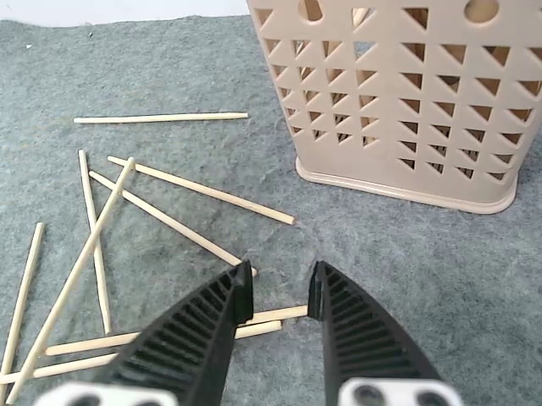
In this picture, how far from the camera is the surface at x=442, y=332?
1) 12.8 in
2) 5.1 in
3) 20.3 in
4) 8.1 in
4

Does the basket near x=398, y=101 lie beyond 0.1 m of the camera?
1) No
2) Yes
2

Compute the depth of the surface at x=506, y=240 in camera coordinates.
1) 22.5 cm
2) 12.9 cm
1

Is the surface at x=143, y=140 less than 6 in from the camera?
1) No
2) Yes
1

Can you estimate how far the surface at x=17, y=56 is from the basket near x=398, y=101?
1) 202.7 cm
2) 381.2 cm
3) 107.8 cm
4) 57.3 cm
4

